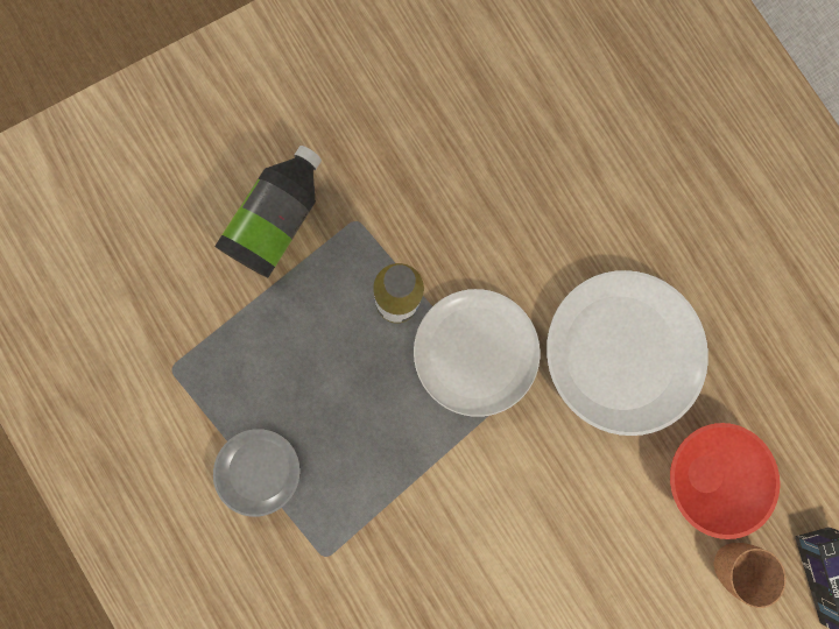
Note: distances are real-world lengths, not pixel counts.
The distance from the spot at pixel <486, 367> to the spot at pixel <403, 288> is 200mm.
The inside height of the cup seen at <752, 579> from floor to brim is 43mm.
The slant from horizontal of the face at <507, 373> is 0°.
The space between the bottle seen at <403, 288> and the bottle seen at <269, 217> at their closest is 116mm.
